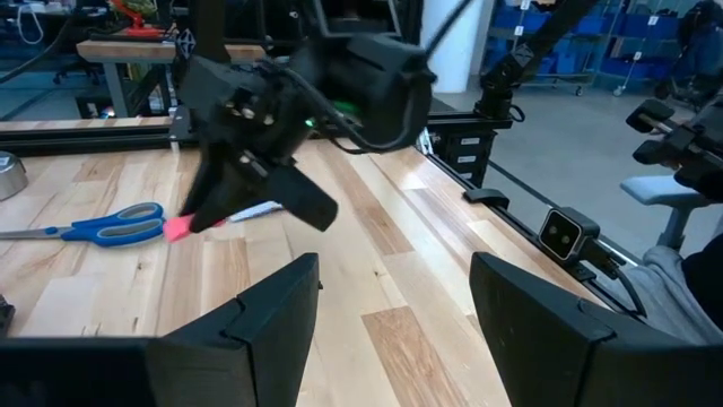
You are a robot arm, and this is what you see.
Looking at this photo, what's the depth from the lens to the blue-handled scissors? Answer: Close to 40 centimeters.
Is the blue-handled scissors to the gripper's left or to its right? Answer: I'd say left.
